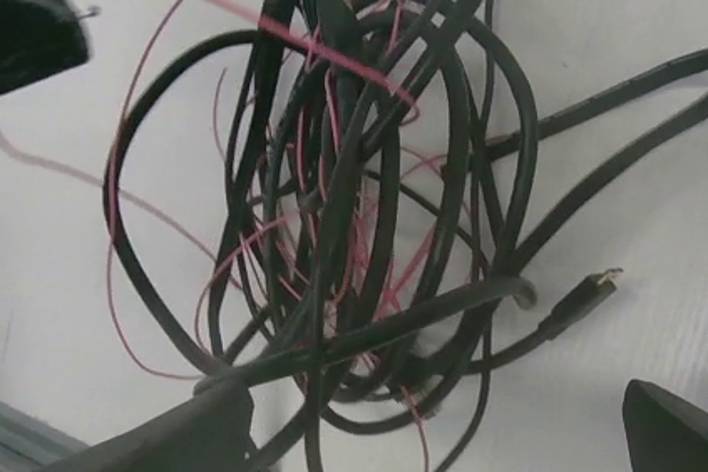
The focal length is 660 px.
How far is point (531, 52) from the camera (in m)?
0.263
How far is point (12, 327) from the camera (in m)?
0.418
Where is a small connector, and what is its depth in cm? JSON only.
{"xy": [595, 288], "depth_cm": 22.6}
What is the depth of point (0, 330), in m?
0.424
